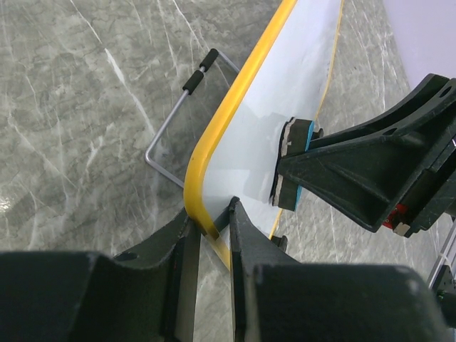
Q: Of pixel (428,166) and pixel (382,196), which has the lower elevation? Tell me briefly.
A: It's pixel (382,196).
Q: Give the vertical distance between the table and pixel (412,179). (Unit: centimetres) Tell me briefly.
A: It's 16.9 cm up.
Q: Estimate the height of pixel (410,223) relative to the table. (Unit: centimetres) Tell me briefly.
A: It's 16.2 cm up.
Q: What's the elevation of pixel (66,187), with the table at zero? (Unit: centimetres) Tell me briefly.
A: Its height is 0.0 cm.
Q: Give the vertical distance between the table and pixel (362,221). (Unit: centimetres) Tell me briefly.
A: Its height is 13.6 cm.
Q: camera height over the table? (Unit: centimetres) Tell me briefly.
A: The camera is at 23.8 cm.
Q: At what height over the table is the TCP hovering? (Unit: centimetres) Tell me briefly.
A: I'd estimate 11.3 cm.
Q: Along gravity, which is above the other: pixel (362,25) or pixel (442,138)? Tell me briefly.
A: It's pixel (442,138).
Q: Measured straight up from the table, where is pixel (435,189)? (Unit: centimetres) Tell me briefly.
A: It's 17.8 cm up.
